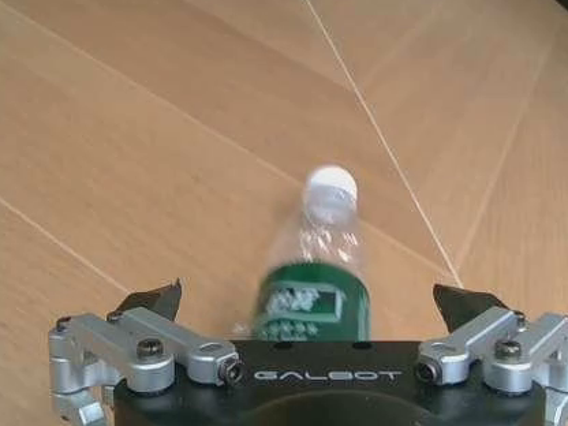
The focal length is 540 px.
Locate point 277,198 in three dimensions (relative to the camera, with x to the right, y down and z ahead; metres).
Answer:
(-0.004, -0.010, 0.366)

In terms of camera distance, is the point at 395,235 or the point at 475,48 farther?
the point at 475,48

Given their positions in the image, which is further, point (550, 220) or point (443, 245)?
point (550, 220)

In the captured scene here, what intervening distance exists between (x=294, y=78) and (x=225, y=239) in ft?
0.642

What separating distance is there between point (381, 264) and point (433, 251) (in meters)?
0.044

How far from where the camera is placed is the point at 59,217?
0.312 m

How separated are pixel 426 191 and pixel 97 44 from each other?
11.41 inches

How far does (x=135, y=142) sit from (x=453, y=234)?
23.4 centimetres

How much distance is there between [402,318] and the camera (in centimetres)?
32.6

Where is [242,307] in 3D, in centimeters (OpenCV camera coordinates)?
(-2.3, 5.3, 30.5)

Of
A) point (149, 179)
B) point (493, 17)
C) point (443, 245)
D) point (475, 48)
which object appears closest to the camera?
point (149, 179)

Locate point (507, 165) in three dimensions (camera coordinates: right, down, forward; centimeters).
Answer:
(19.2, -4.1, 45.7)

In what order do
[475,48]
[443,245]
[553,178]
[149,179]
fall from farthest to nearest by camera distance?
[475,48], [553,178], [443,245], [149,179]

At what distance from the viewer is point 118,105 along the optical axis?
1.266 feet

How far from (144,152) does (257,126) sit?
9.2cm

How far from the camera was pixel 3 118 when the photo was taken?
350 millimetres

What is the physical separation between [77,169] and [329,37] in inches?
11.90

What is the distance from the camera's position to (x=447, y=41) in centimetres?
58.7

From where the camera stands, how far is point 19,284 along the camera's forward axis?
0.279 meters

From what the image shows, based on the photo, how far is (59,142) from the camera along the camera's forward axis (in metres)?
0.349

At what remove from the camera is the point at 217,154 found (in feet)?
1.242

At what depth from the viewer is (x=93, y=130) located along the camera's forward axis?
36.4cm
